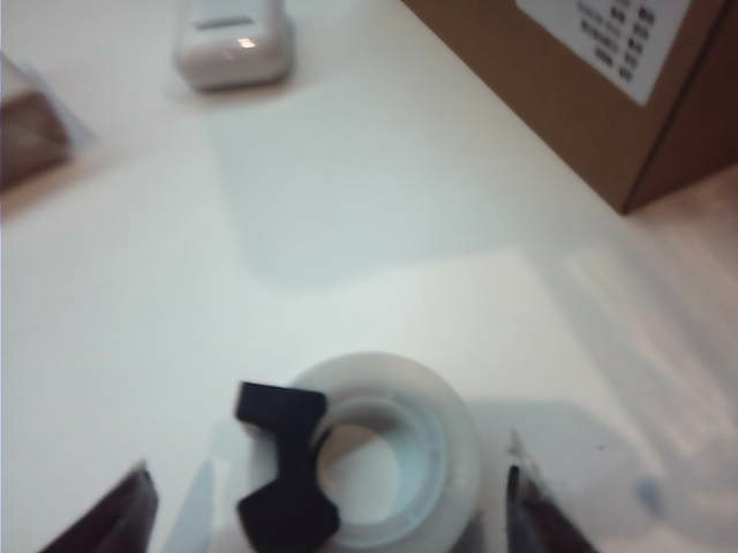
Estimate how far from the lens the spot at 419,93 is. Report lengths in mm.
The distance from the camera to the spot at 419,93 is 201mm.
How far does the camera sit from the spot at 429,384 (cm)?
The spot at 429,384 sits 12.9cm from the camera.
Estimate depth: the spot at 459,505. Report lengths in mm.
The distance between the lens and the spot at 459,505 is 117mm.
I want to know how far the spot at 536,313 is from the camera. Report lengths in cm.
Looking through the camera, the spot at 536,313 is about 14.5cm away.
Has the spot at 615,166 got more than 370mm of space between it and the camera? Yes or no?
no
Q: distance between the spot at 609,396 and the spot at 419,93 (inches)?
Measured in 3D, the distance from the spot at 609,396 to the spot at 419,93 is 5.1in.
